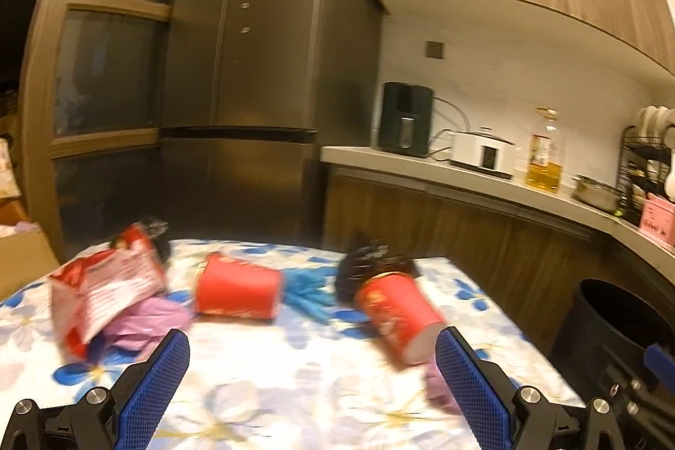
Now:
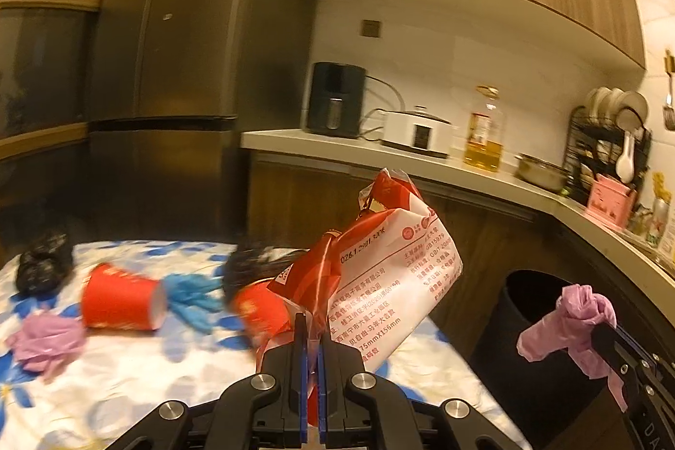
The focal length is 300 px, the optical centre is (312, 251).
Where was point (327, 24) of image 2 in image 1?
[393, 45]
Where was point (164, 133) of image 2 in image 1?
[244, 142]
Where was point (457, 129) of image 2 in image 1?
[519, 150]
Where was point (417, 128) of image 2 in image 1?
[485, 149]
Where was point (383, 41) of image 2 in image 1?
[447, 62]
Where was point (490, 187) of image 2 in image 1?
[554, 207]
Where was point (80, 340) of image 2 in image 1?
[186, 325]
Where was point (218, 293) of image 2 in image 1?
[330, 289]
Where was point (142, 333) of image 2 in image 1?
[258, 321]
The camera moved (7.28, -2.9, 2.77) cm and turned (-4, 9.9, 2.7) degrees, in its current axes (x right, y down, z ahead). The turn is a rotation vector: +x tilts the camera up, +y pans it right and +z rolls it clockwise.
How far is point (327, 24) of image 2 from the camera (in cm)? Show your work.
Match in image 1: (393, 45)
Lens distortion: too large to triangulate
Depth ≈ 112.2 cm
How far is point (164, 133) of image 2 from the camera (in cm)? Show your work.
Match in image 1: (244, 142)
Lens distortion: too large to triangulate
Depth ≈ 80.3 cm
